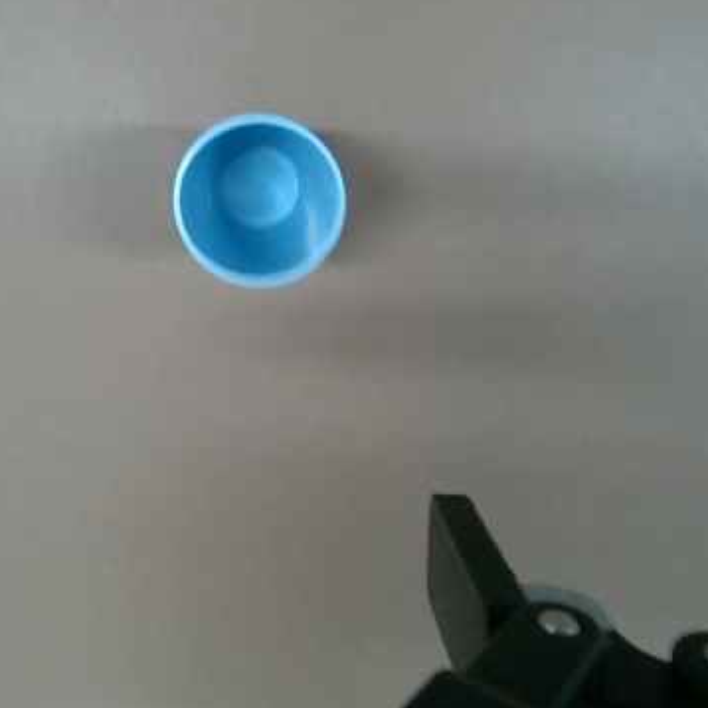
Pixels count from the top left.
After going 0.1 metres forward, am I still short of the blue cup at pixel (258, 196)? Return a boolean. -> true
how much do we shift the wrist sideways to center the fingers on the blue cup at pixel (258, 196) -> 1.4 centimetres right
